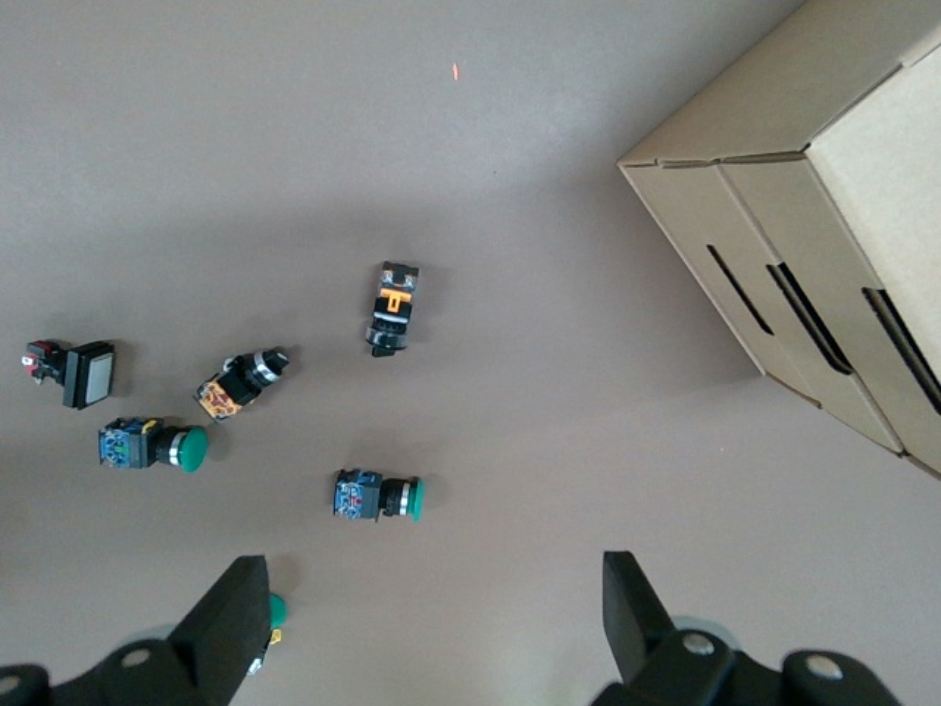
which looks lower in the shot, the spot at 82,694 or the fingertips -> the spot at 82,694
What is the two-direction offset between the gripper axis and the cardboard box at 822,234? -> right by 0.171 metres, up by 0.103 metres
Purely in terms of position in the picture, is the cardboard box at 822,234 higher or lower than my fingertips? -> higher
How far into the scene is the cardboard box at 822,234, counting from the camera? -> around 0.258 metres
